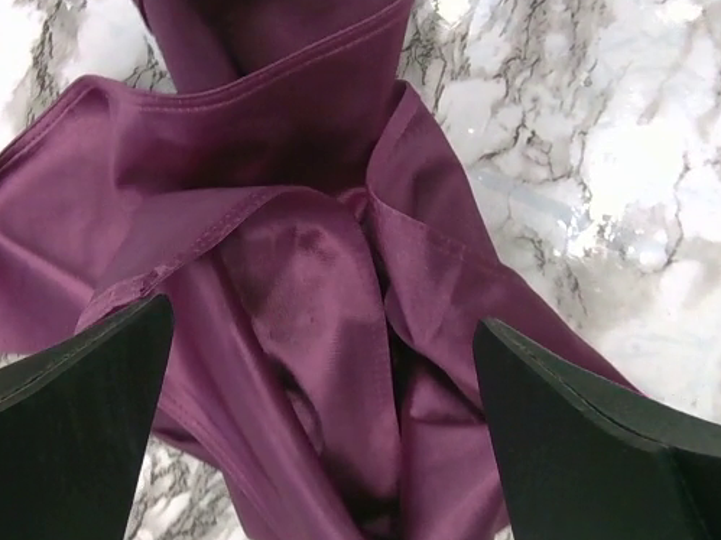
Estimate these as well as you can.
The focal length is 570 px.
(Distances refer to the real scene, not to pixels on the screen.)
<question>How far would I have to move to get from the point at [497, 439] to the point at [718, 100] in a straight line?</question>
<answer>8.8 in</answer>
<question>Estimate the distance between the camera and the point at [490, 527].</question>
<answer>8.3 in</answer>
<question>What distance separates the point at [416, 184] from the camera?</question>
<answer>8.6 in</answer>
